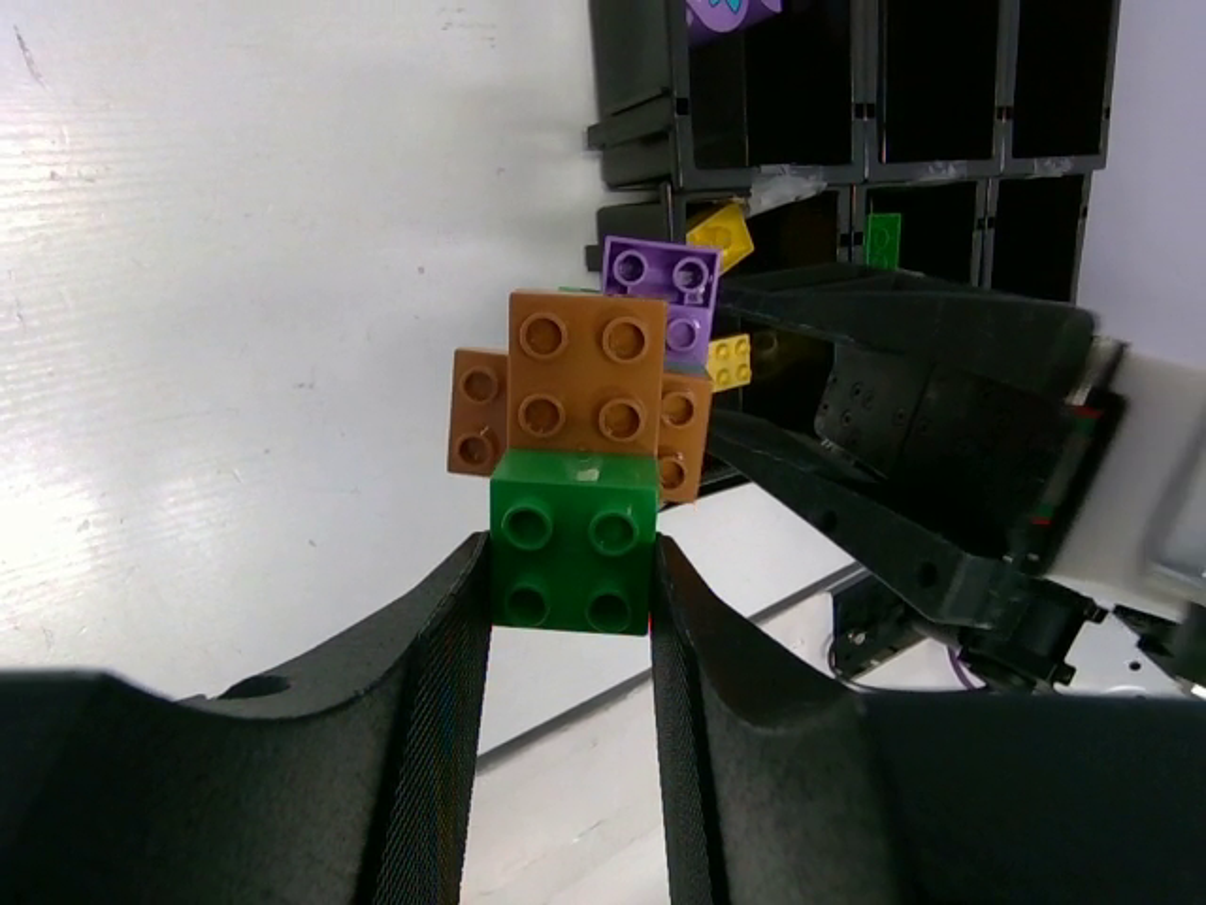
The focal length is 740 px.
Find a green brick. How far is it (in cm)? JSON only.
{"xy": [571, 513], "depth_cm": 13.6}
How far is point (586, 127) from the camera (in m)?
0.380
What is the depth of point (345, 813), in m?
0.065
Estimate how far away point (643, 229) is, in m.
0.351
